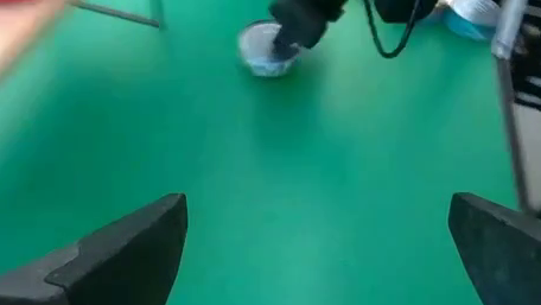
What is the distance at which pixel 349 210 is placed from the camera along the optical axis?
1.371 feet

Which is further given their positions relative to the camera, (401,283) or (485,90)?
(485,90)

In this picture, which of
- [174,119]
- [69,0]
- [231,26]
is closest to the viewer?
[69,0]

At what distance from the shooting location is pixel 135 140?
0.45 meters

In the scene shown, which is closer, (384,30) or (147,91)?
(147,91)

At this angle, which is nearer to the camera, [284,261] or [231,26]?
[284,261]

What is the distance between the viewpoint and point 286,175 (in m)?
0.44

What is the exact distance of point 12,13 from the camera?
32.8 centimetres

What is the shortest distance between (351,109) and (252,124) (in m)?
0.13

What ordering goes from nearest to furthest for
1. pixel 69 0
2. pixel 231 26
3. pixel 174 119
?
pixel 69 0 < pixel 174 119 < pixel 231 26

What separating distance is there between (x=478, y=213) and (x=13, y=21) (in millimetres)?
373

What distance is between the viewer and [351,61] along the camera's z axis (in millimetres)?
549

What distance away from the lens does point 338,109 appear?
495 millimetres

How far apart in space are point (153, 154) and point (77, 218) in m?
0.10

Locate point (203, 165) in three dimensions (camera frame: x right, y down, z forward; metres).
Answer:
(-0.075, 0.014, 0.434)

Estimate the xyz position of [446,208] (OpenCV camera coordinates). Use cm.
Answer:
(20.0, 6.3, 43.0)

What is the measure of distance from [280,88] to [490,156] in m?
0.28

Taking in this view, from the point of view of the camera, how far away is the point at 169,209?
9.4 cm

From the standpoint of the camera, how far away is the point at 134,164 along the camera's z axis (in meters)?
0.43

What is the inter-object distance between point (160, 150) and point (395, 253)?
0.916 ft

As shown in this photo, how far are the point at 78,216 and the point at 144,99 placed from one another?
0.16 m

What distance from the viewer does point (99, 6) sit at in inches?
22.27

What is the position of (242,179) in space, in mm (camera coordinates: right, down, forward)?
(-31, 30, 428)
